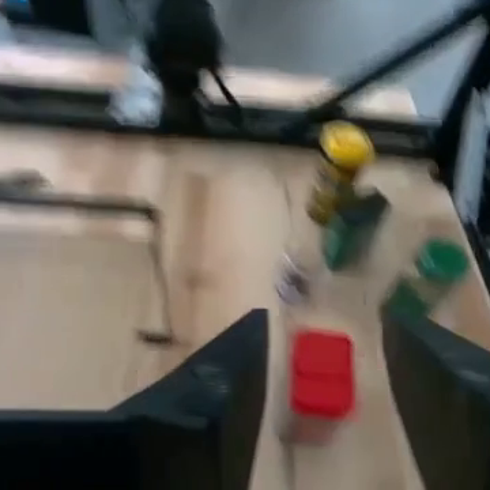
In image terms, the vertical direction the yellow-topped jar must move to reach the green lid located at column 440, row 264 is down.
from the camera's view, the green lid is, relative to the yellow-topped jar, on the right.
